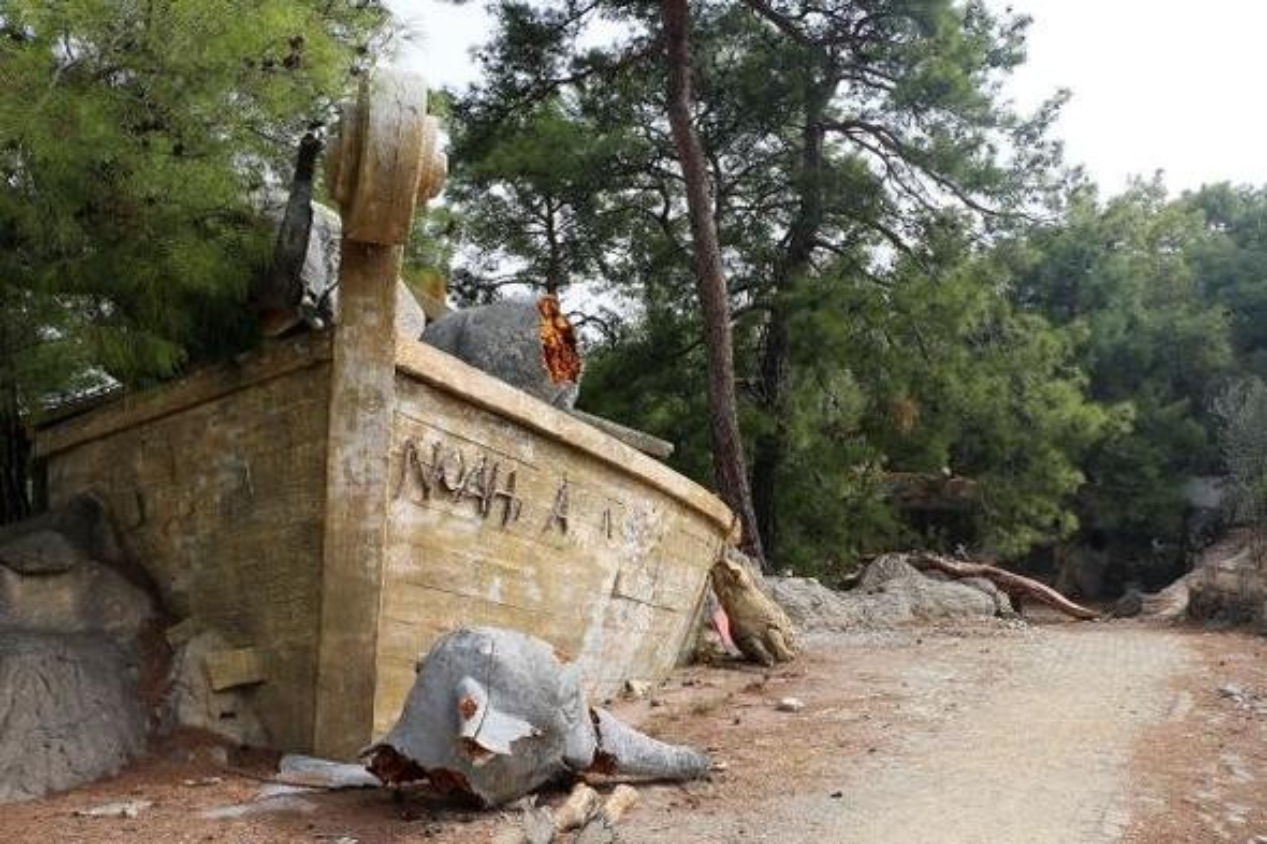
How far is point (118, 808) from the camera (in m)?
4.281
